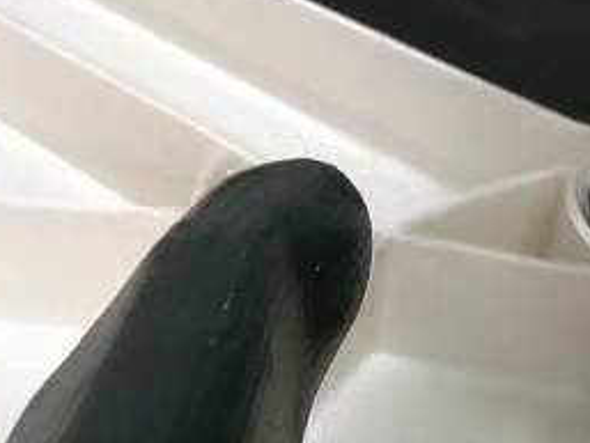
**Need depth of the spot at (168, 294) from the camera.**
2.8 inches

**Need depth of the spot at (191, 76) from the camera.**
9.4 inches

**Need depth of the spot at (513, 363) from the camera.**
6.8 inches

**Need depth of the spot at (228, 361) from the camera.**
2.6 inches

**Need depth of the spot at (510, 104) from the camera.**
7.8 inches

